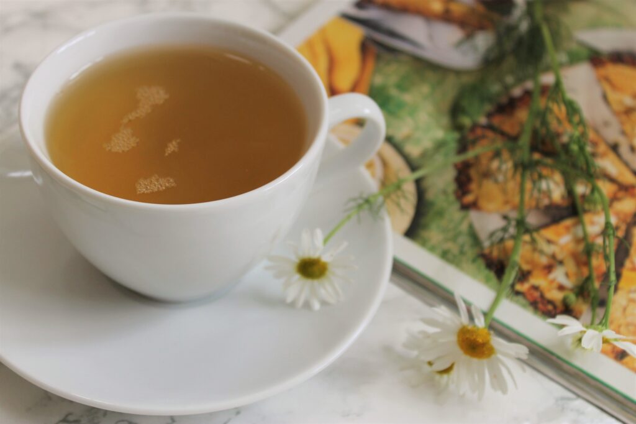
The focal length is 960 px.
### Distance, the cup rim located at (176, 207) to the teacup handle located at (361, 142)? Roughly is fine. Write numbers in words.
eight centimetres

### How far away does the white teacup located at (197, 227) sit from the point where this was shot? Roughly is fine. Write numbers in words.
twenty-seven centimetres

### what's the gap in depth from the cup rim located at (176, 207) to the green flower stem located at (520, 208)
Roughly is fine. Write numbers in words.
nine centimetres

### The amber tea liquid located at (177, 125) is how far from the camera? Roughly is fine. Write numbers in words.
thirty-one centimetres

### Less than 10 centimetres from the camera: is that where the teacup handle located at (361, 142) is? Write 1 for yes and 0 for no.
0

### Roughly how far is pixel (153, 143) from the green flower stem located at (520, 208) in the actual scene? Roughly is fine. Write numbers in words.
fourteen centimetres

